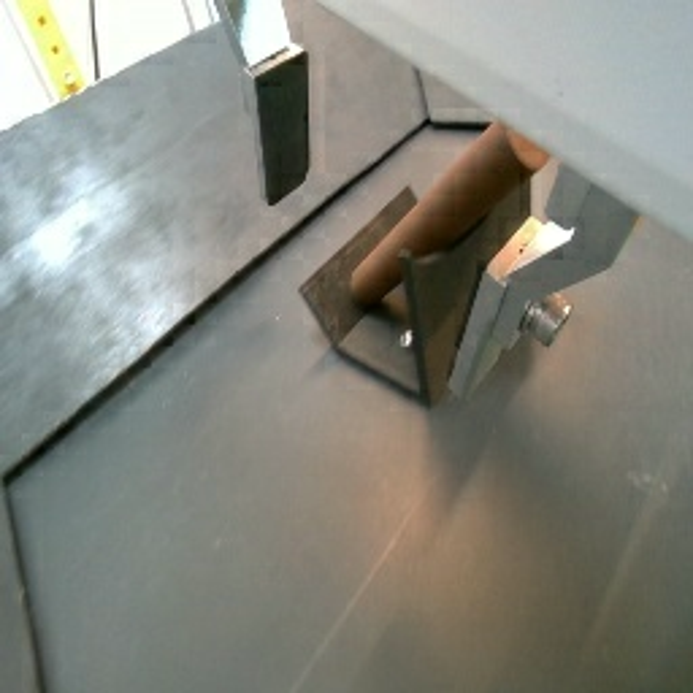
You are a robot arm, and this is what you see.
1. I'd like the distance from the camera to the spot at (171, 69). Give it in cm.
43.2 cm
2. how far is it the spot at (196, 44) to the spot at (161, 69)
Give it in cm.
4.7 cm
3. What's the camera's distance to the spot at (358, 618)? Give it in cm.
18.1 cm
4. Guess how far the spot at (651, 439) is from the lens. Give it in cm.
19.4 cm
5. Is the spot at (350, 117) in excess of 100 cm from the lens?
no
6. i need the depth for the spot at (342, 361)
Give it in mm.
290 mm
